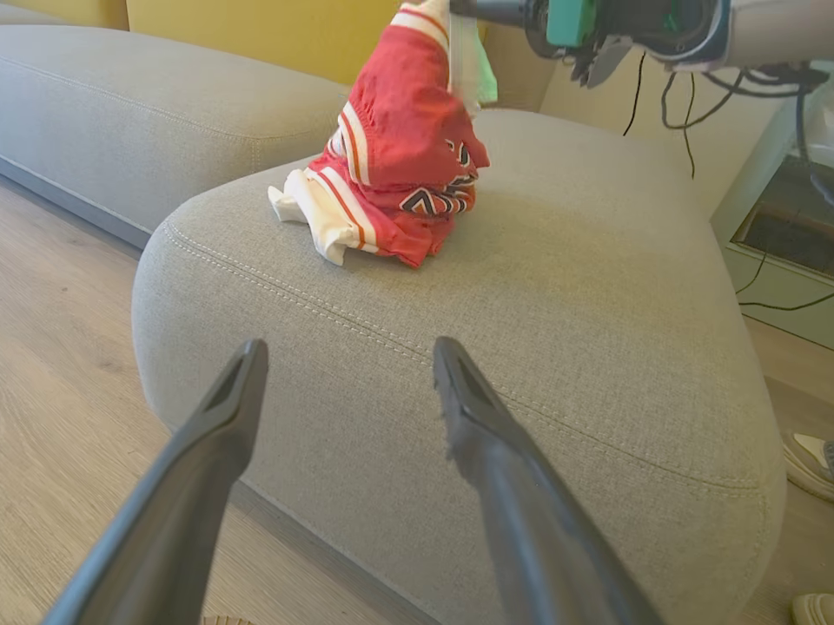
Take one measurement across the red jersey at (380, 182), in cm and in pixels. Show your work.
Real span ≈ 18.1 cm
Edge pixels: (326, 258), (476, 51)
Span in the image = √((476 − 326)² + (258 − 51)²) = 256 px
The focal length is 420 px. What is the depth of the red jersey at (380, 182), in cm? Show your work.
Depth = focal length × real span / span in the image = 420 × 18.1 / 256 = 29.7 cm
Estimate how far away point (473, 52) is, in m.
0.29
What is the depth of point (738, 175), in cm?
109.9
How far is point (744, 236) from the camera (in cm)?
106.3
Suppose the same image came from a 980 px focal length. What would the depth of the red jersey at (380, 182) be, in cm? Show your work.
Depth = focal length × real span / span in the image = 980 × 18.1 / 256 = 69.3 cm
